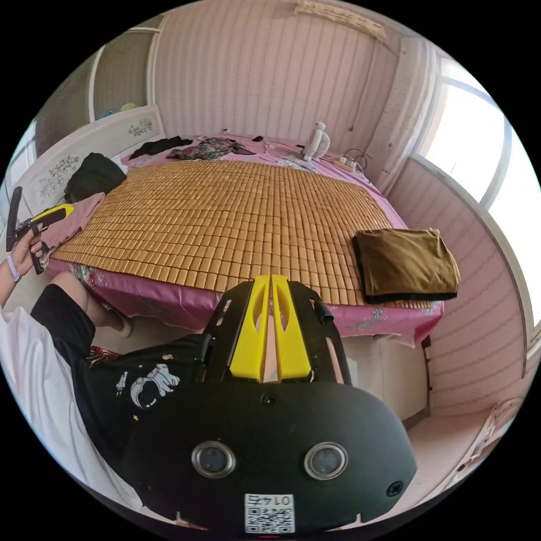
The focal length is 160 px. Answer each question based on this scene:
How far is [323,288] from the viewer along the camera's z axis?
360 millimetres

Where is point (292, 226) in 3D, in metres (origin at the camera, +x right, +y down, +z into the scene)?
(0.069, -0.147, 0.465)

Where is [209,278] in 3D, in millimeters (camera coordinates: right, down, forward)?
(-132, 6, 334)

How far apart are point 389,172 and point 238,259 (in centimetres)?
168.9

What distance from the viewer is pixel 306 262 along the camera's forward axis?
39.5 cm

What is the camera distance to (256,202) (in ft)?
1.705

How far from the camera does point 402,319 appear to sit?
0.373 meters

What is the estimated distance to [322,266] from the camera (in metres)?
0.394

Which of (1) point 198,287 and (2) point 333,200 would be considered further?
(2) point 333,200

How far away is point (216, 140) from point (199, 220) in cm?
95.6

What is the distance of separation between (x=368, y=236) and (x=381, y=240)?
0.045 m

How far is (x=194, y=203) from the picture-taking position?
477 mm

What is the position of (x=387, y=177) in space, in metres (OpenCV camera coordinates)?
(1.138, -0.943, 1.095)

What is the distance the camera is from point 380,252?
361 millimetres

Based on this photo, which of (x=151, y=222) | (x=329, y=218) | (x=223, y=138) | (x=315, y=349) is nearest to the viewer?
(x=315, y=349)

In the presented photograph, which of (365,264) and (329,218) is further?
(329,218)

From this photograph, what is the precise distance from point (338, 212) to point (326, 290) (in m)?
0.383

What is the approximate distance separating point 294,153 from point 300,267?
3.727 feet

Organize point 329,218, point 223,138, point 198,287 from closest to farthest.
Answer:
1. point 198,287
2. point 329,218
3. point 223,138

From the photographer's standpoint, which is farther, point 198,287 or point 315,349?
point 198,287

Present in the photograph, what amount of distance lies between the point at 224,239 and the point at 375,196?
97.6cm

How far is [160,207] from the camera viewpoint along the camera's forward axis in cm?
45.1

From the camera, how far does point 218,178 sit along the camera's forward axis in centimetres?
60.6
